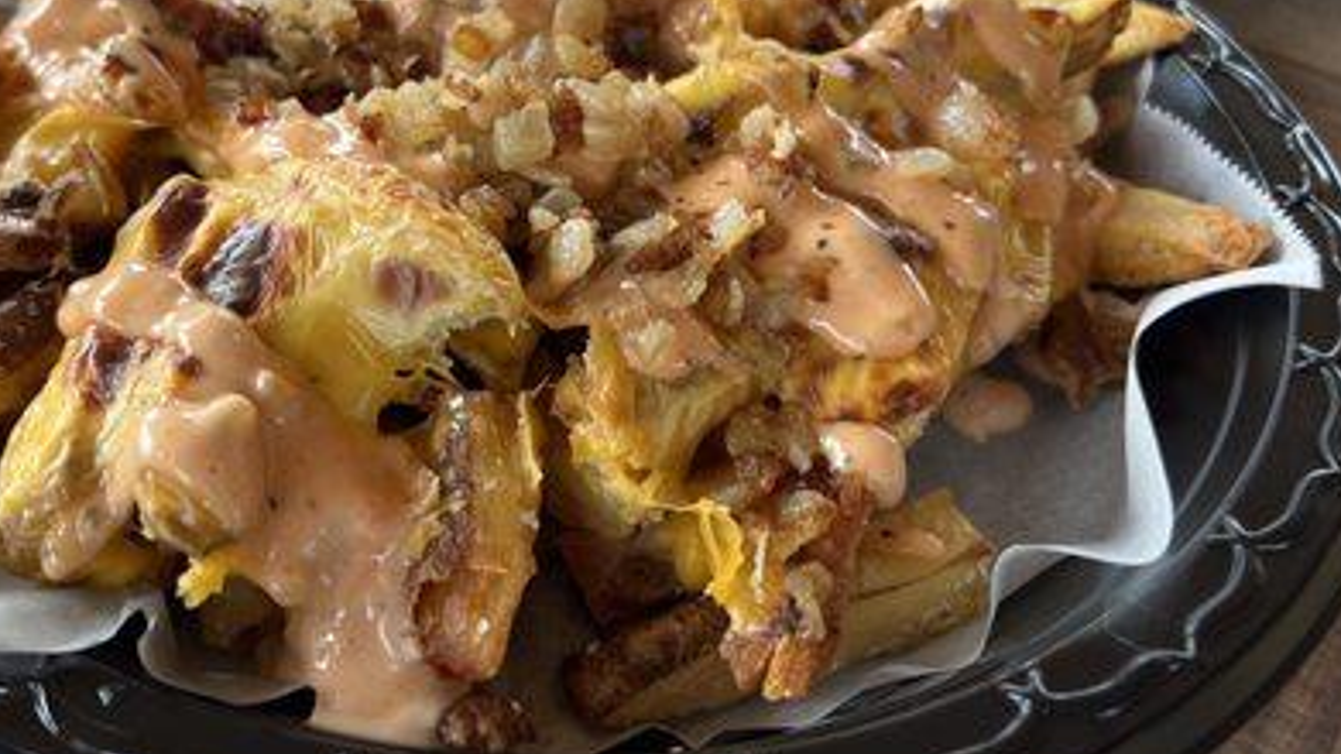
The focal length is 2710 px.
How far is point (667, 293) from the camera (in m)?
0.328
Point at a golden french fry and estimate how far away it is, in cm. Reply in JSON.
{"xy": [478, 532], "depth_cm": 31.0}
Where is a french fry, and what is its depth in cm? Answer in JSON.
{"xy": [876, 622], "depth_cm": 32.5}
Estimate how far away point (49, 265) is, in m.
0.345
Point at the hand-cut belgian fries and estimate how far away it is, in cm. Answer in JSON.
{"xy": [488, 258], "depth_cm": 32.1}
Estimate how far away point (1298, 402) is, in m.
0.334
